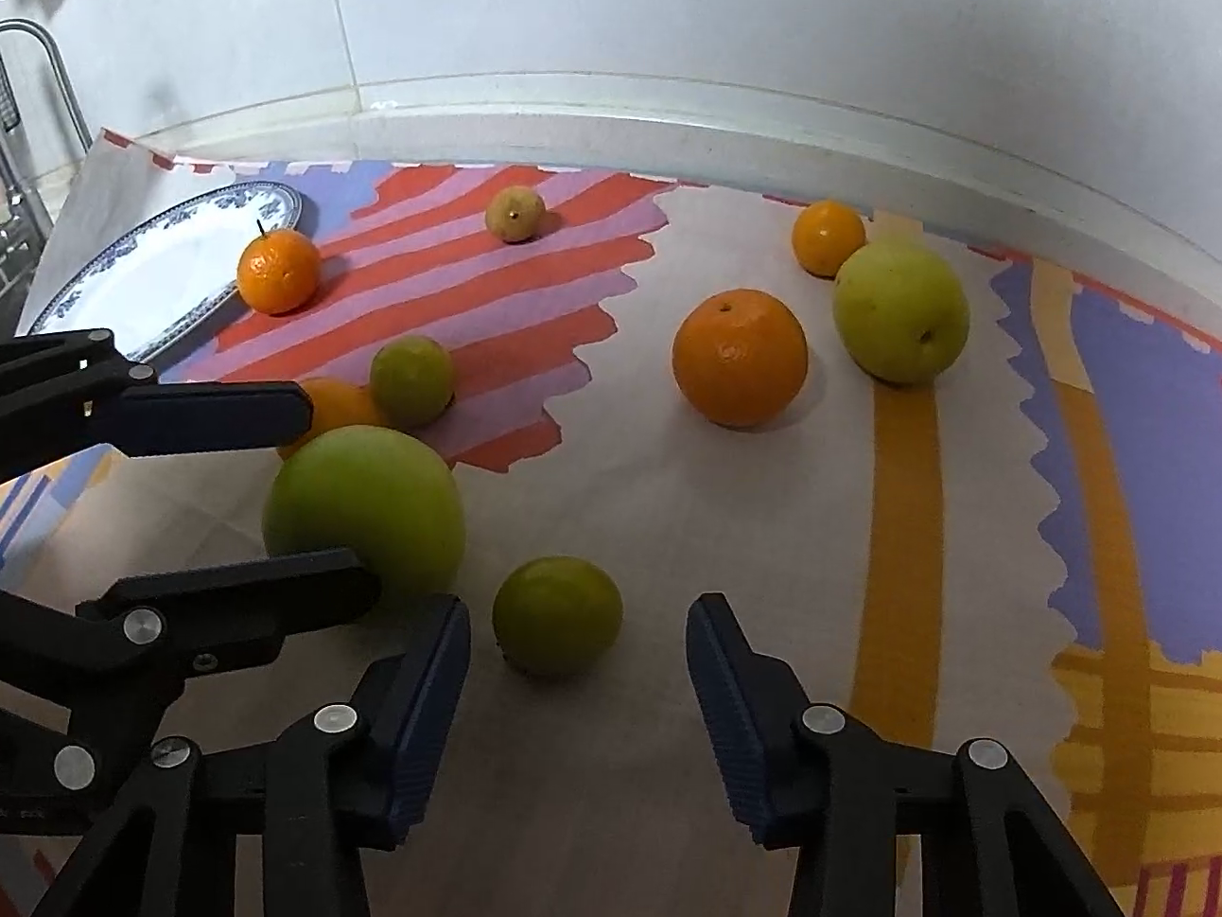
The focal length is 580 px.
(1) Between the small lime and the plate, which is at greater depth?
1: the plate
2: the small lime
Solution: 1: the plate
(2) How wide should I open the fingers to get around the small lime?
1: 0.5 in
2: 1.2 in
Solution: 2: 1.2 in
